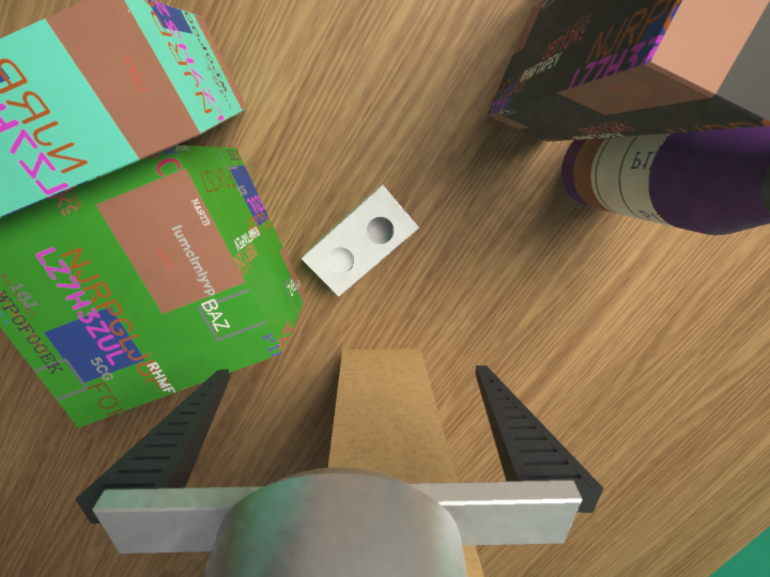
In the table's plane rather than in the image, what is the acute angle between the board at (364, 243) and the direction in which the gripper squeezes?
41 deg
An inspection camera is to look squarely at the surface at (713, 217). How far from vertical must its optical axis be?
66 deg
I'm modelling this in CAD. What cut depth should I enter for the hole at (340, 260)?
0.4 centimetres
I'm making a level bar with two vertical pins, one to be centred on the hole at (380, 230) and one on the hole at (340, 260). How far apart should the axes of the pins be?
2.9 centimetres
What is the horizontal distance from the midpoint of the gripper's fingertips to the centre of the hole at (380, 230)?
4.1 centimetres
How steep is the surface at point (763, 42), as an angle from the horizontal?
0 deg
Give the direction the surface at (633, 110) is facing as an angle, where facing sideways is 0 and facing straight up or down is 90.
0 deg
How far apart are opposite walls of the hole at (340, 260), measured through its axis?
1.6 centimetres
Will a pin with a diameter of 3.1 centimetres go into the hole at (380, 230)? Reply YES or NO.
NO
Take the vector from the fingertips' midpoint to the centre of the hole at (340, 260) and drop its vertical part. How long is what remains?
2.3 centimetres
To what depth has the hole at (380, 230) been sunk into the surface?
1.6 centimetres
